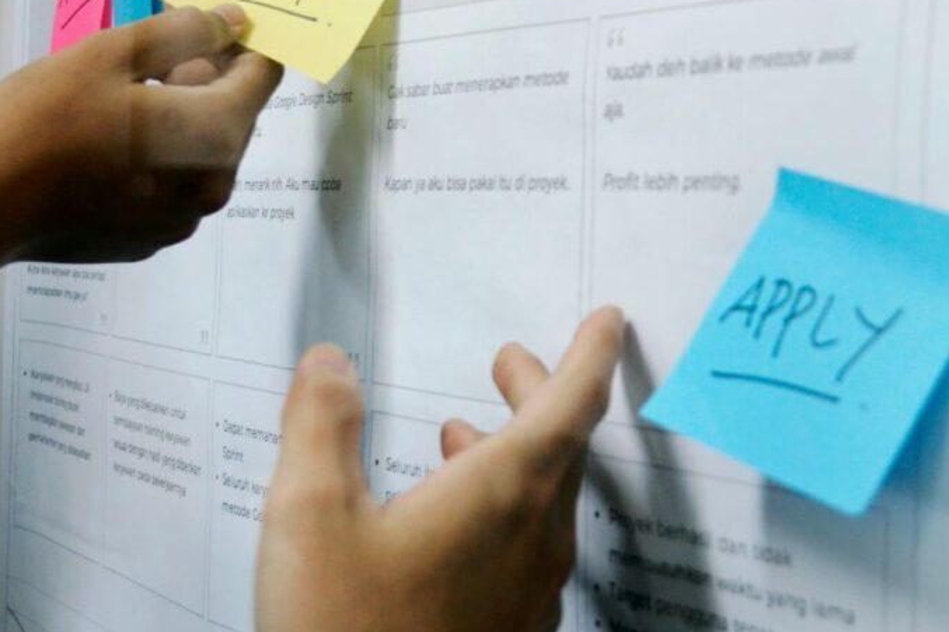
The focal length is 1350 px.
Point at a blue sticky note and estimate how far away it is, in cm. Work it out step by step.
Pixel: (827, 339)
Opposite edges: (738, 458), (923, 210)
Size in the image = sqrt((923 - 738)^2 + (458 - 210)^2) = 309 px
Real size: about 8.0 cm
Depth = focal length * real size / size in the image = 1350 * 8.0 / 309 = 35.0 cm
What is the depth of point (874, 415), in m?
0.337
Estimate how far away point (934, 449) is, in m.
0.337
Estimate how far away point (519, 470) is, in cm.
37.4
